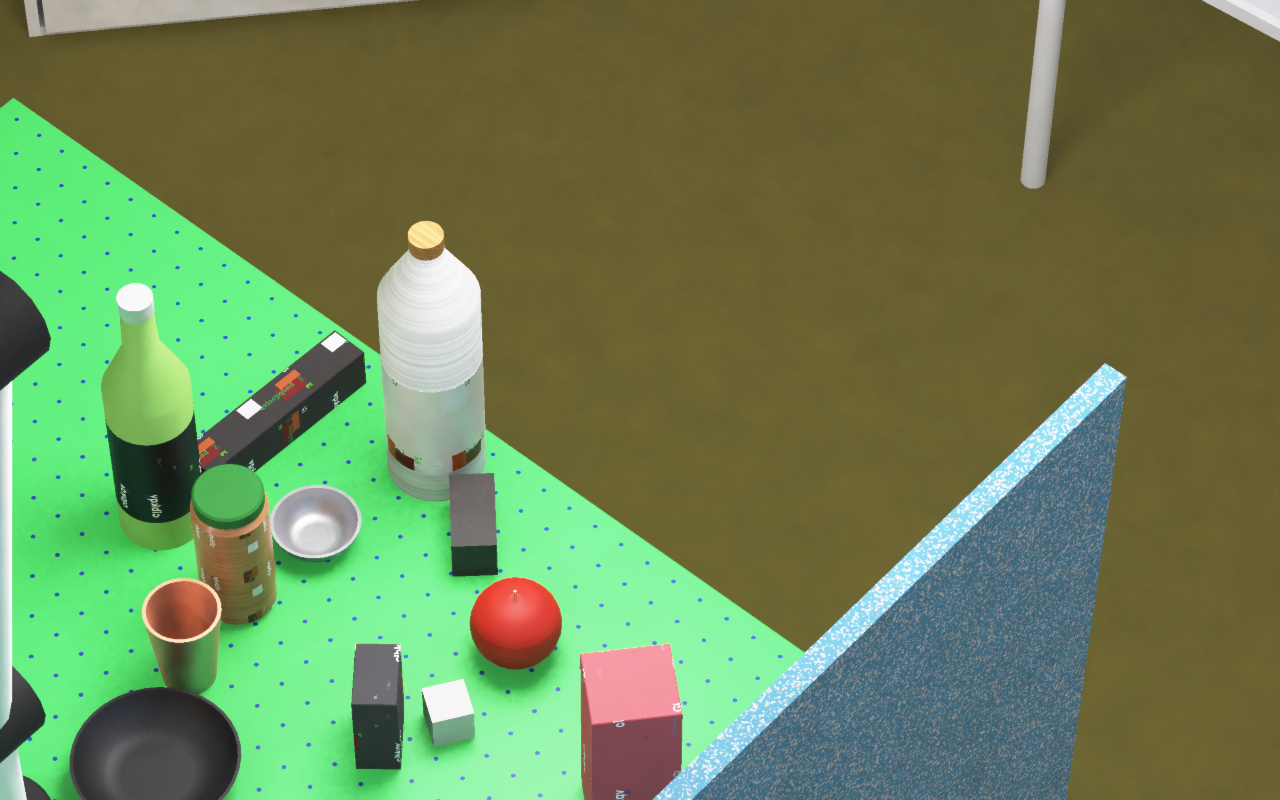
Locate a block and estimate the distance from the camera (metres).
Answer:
(473,524), 3.946 metres

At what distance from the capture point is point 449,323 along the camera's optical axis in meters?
3.83

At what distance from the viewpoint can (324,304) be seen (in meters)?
5.08

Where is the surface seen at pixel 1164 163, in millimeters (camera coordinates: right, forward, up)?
(600, 5212, 270)

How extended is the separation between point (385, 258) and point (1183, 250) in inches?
35.34

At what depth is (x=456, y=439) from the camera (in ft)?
12.97

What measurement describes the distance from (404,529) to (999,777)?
2.127 ft

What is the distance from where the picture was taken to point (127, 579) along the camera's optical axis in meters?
3.96

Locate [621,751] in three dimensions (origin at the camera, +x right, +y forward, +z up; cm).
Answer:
(-1.5, 368.0, -28.4)

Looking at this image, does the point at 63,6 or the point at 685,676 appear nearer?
the point at 685,676

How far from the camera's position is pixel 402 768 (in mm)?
3842

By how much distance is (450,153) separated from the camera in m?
5.22

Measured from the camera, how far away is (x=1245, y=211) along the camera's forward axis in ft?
16.96

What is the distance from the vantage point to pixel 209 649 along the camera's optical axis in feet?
12.59

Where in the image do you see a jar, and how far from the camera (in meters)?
(234, 541), 3.832 meters

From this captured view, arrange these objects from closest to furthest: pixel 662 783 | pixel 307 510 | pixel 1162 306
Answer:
pixel 662 783 < pixel 307 510 < pixel 1162 306

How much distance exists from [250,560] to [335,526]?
15.0 centimetres

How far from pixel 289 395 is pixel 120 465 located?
0.642 ft

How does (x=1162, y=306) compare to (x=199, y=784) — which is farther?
(x=1162, y=306)
